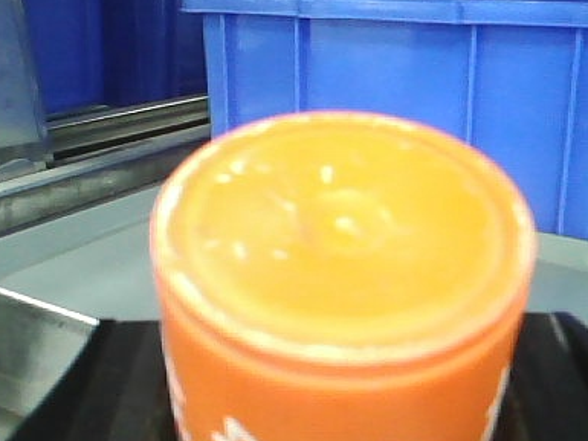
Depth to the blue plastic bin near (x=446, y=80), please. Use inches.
About 20.6 inches.
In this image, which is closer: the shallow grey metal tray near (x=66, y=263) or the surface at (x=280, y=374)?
The surface at (x=280, y=374).
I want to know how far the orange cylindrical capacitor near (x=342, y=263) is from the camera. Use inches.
3.4 inches or so.
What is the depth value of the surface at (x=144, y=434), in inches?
Maybe 3.4 inches.
